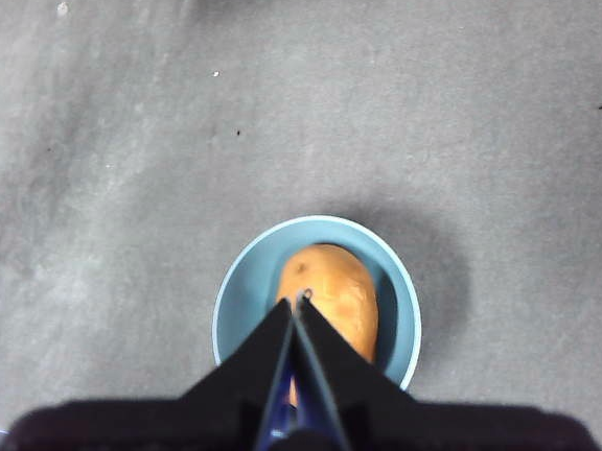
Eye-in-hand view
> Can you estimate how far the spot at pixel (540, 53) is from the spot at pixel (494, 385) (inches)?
8.2 in
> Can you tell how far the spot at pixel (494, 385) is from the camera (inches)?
10.6 in
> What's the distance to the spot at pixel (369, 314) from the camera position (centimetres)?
25.7 cm
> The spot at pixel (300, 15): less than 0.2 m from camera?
no
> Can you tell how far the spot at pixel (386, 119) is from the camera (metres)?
0.331 m
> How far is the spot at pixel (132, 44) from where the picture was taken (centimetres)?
44.9 cm
